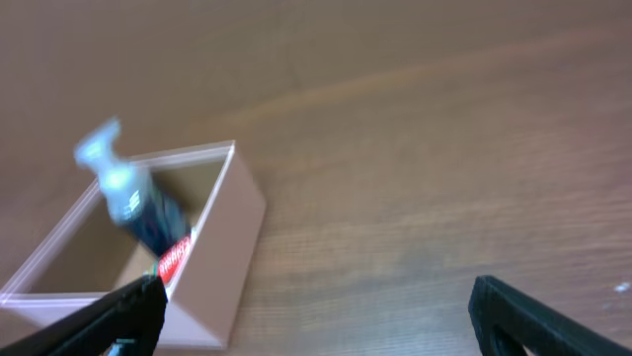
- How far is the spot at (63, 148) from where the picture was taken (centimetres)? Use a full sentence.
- The distance between the lens and the spot at (63, 148) is 77.5 centimetres.
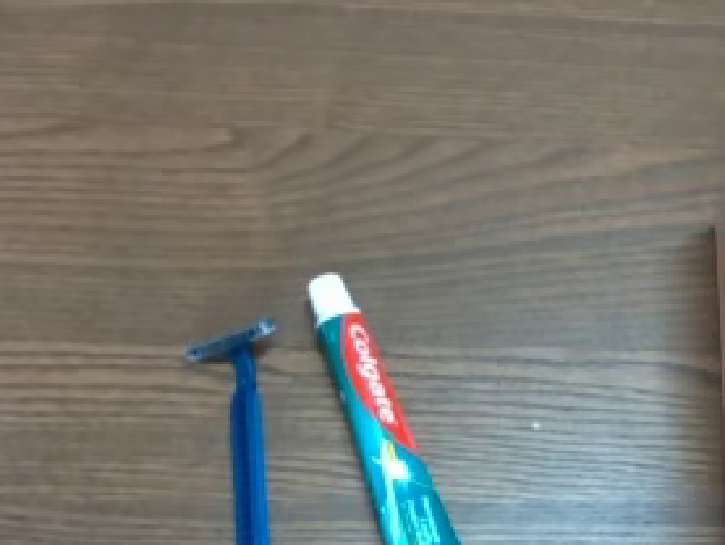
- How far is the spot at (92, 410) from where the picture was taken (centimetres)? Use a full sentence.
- The distance between the lens and the spot at (92, 410) is 38.5 centimetres.
